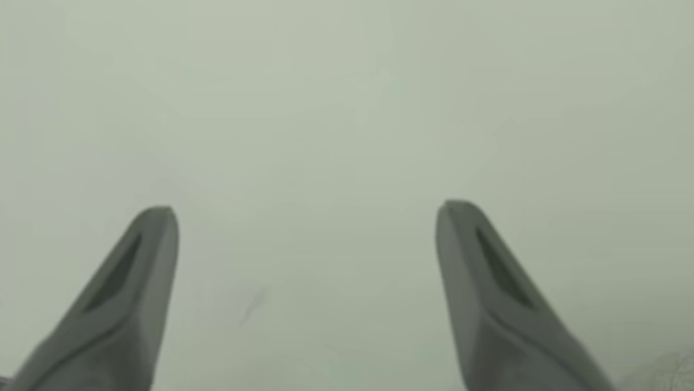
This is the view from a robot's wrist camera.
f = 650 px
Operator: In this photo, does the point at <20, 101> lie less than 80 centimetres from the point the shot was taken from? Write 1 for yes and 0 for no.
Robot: 1
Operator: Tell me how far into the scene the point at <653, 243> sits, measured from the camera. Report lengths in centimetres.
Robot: about 42.5 centimetres
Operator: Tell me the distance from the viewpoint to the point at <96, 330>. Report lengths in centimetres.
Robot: about 8.1 centimetres
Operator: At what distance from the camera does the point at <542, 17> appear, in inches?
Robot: about 14.4 inches
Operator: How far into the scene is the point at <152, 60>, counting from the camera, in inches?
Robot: about 16.3 inches
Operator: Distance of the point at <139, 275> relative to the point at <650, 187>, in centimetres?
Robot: about 37.9 centimetres
